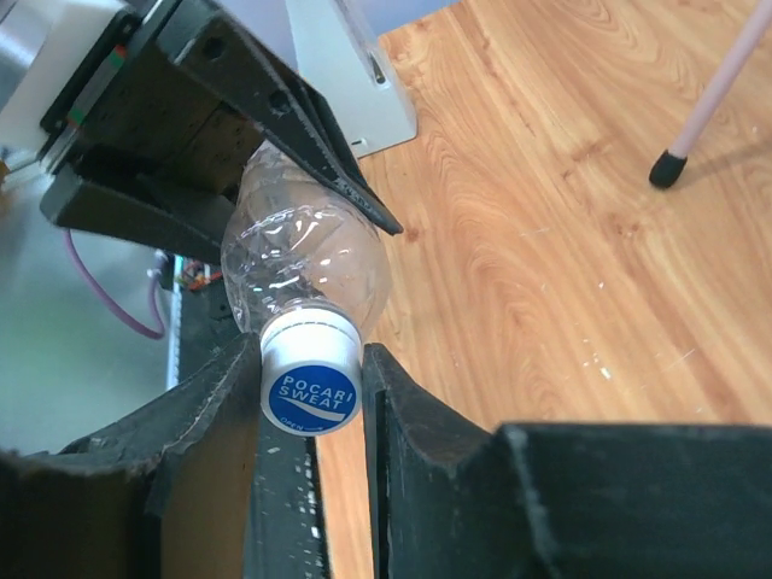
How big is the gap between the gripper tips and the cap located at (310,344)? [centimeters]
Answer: 0.8 centimetres.
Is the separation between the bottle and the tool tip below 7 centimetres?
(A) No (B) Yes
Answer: B
